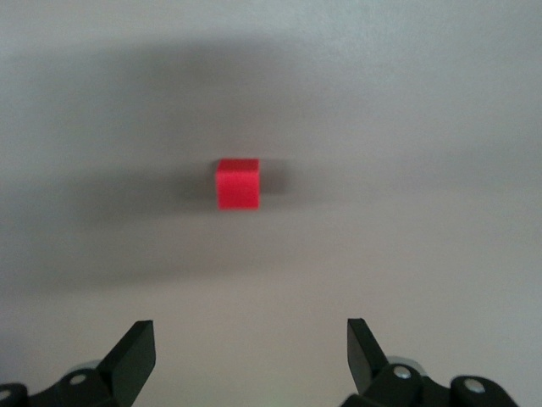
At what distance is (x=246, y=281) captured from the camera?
1.182ft

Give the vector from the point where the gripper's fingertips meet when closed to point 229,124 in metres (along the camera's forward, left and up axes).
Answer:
(0.122, 0.027, 0.130)

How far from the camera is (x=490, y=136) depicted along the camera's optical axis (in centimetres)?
29.2

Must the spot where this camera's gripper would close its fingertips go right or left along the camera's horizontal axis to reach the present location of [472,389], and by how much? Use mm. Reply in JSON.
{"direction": "right", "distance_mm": 67}

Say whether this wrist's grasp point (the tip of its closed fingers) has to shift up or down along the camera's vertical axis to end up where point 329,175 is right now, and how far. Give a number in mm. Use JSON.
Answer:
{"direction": "up", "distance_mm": 87}

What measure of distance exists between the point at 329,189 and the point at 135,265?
0.720 feet

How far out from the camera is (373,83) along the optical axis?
27.1 cm

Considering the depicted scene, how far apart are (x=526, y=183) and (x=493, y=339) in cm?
21.2

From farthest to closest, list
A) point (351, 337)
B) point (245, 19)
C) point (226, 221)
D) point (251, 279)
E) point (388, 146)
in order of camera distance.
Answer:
point (251, 279), point (226, 221), point (388, 146), point (245, 19), point (351, 337)

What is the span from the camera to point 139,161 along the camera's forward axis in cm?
29.9

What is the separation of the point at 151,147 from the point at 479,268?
1.190ft

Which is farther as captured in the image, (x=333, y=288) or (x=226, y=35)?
(x=333, y=288)

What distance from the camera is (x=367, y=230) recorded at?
1.093 ft

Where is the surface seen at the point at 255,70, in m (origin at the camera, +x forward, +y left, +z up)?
(0.266, 0.014, 0.109)

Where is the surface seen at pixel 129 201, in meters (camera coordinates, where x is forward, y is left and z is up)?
(0.317, 0.139, 0.003)

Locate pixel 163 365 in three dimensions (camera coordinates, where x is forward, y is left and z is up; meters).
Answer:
(0.418, 0.141, -0.206)

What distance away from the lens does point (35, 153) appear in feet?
0.97

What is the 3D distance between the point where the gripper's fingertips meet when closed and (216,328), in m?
0.25

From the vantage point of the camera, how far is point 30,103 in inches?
10.85

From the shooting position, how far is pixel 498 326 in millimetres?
394

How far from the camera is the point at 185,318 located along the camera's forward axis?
1.257 ft

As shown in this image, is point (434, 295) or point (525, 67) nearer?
point (525, 67)

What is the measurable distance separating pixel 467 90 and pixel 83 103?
326mm

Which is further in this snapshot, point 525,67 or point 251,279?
point 251,279

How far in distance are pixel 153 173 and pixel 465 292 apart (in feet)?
1.18

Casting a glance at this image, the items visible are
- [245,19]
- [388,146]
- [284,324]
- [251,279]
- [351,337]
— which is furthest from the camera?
[284,324]

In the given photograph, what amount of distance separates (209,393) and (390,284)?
0.943 feet
